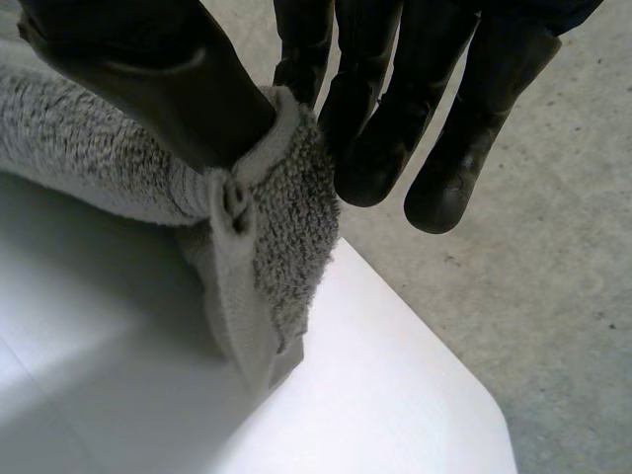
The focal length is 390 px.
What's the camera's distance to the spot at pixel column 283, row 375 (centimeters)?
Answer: 30.4cm
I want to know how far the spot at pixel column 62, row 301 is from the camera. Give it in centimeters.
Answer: 22.6cm
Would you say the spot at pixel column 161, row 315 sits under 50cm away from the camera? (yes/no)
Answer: yes
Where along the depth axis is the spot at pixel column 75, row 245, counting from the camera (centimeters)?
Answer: 26.5cm
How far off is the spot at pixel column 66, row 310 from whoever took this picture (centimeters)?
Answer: 22.3cm
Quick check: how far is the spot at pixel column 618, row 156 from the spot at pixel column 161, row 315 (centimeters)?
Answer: 62.3cm
